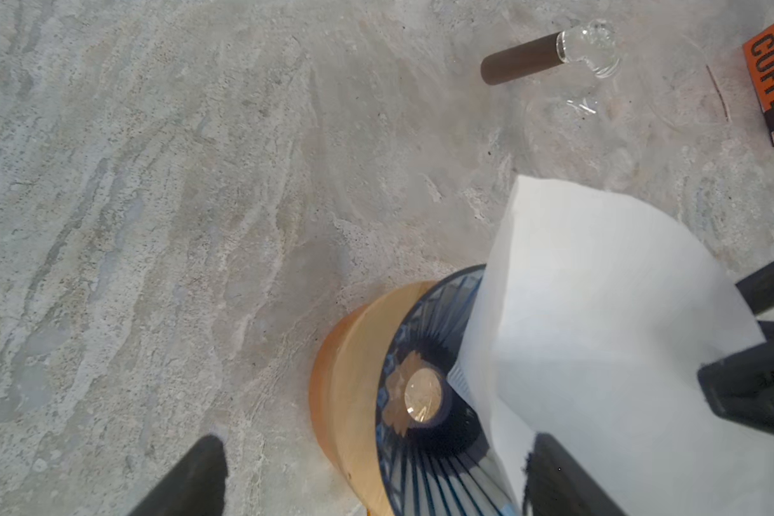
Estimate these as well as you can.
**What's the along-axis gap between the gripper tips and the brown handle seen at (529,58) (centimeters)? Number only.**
25.6

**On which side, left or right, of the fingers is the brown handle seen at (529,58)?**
right

